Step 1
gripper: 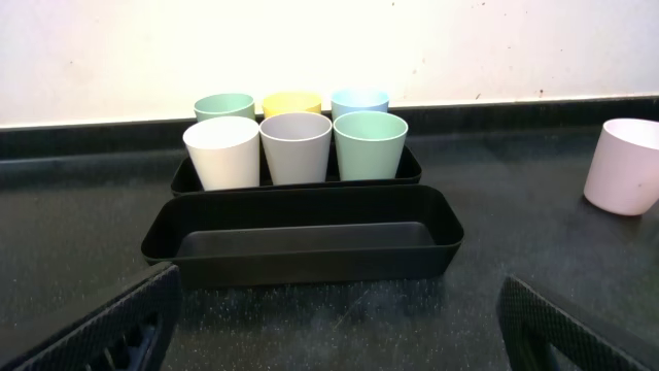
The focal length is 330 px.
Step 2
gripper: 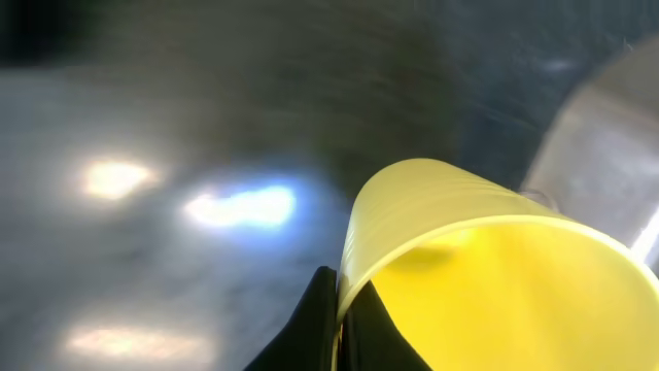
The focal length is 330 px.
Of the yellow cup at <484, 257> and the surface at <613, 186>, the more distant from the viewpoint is the surface at <613, 186>.
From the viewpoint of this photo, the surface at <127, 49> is 14.3 centimetres away.
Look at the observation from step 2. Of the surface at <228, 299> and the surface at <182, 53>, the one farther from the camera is the surface at <228, 299>.
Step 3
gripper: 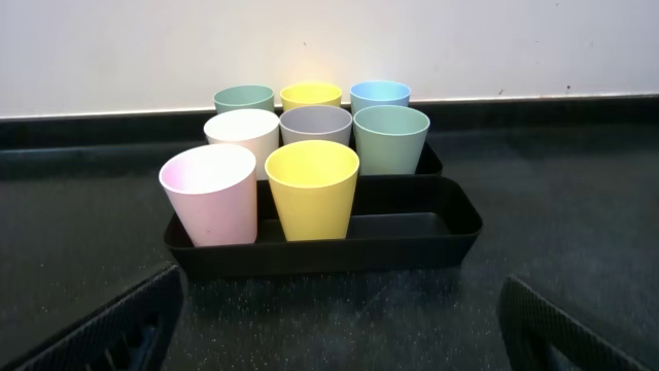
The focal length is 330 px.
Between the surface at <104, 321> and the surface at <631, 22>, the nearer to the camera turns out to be the surface at <104, 321>.
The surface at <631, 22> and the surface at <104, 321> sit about 66.4 centimetres from each other.
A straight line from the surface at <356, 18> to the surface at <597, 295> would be 39.3 centimetres long.
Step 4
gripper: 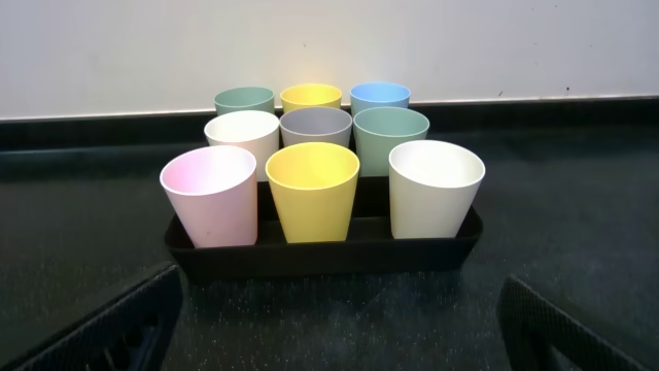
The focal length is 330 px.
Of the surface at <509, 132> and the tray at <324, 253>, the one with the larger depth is the surface at <509, 132>.
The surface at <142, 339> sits 8.1 centimetres from the camera.
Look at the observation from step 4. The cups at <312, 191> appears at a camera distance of 23.8 centimetres.
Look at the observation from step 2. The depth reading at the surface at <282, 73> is 15.9 centimetres.
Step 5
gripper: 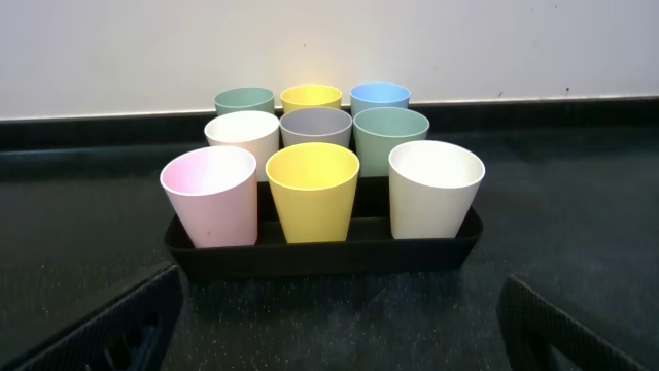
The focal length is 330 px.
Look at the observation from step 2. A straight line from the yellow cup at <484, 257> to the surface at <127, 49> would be 18.1 centimetres long.
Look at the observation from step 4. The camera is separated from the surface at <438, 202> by 25.3 centimetres.
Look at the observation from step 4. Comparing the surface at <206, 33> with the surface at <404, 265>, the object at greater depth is the surface at <206, 33>.
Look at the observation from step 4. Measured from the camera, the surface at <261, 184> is 32.9 centimetres away.
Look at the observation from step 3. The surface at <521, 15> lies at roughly 44.6 centimetres from the camera.
